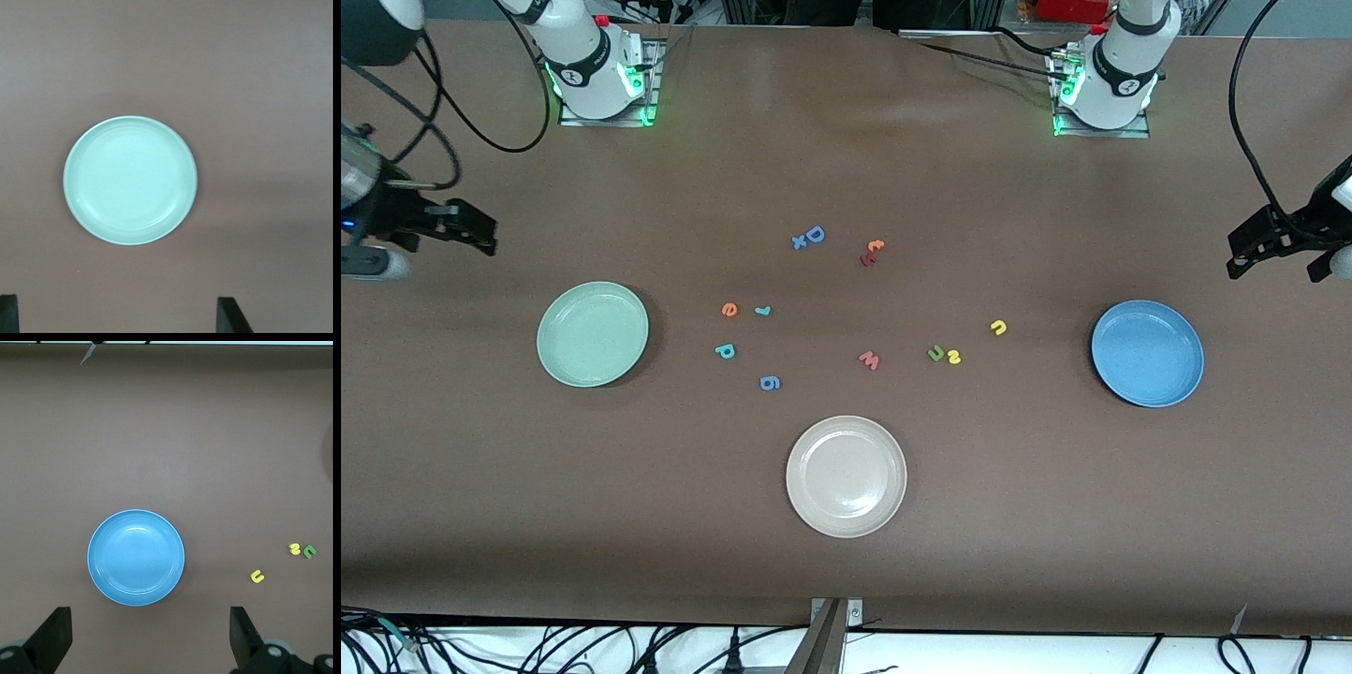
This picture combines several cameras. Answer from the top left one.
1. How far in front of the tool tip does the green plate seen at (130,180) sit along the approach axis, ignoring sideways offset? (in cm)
About 37.1 centimetres
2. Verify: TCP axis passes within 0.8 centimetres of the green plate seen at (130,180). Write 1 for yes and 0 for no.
0
